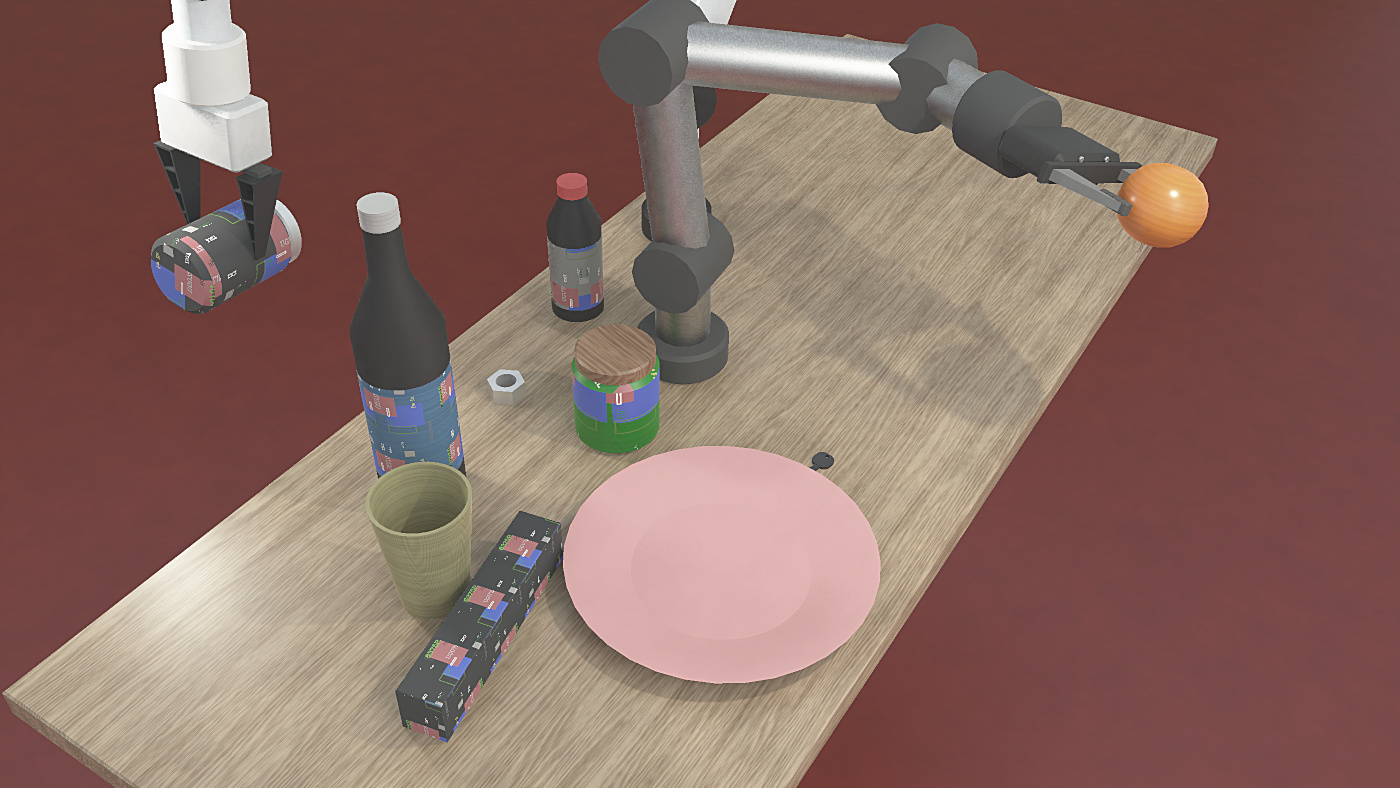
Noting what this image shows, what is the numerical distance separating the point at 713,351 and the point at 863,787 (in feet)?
2.32

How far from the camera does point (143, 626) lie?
3.395 feet

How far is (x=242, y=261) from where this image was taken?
1213 millimetres

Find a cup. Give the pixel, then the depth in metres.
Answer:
[426, 556], 0.986 metres

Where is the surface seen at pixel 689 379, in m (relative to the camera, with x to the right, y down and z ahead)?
(-0.010, -0.014, 1.269)

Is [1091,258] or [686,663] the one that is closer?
[686,663]

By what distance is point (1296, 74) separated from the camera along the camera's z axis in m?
3.23

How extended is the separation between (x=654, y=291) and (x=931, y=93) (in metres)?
0.31

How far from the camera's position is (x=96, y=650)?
101.6 cm

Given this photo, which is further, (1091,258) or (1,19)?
(1,19)

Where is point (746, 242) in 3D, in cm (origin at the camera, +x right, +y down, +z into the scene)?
(5.3, -17.2, 146.9)

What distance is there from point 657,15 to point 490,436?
0.41m

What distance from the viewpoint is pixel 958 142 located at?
1.09m

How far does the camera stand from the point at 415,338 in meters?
1.01

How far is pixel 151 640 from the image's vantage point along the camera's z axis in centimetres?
102.4

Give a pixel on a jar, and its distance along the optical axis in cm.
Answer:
(220, 257), 119.3 cm

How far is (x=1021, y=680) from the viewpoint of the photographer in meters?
1.80

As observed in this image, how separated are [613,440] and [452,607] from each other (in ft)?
0.73

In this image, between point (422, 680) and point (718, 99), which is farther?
point (718, 99)
